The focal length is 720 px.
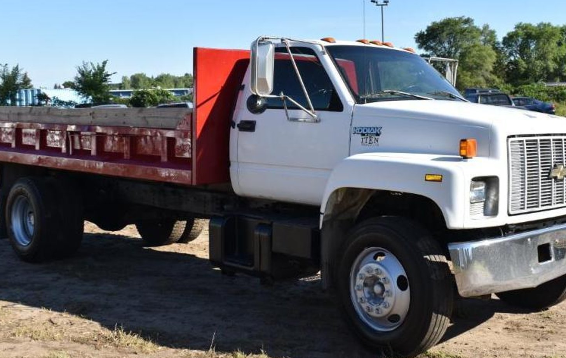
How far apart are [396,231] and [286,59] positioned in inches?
78.6

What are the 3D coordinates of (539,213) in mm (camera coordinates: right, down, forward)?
(1838, 249, 5092)

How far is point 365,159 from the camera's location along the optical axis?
201 inches

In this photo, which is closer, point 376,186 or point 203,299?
point 376,186

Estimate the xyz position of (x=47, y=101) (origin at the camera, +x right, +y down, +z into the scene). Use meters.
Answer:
(-6.75, -2.23, 20.63)

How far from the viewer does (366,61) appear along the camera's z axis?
5972 millimetres

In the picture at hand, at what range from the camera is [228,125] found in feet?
21.2

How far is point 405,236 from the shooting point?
16.0ft

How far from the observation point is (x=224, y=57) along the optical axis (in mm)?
6427

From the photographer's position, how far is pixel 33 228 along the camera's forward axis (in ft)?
27.5

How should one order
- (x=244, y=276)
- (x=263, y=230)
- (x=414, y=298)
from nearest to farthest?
(x=414, y=298)
(x=263, y=230)
(x=244, y=276)

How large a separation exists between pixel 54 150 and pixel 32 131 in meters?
0.49

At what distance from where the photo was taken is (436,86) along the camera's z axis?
20.2 feet

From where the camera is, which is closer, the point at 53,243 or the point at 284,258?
the point at 284,258

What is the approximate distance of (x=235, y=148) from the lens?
6.35 meters

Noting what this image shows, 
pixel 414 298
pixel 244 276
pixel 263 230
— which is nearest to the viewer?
pixel 414 298

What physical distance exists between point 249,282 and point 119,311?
1.64 meters

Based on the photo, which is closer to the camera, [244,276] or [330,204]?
[330,204]

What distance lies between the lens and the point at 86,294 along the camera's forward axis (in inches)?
284

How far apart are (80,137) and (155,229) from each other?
6.96 ft

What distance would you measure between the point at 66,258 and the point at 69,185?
35.7 inches

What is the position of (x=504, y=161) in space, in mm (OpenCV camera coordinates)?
(1494, -117, 4809)

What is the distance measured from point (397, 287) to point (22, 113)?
18.6 feet
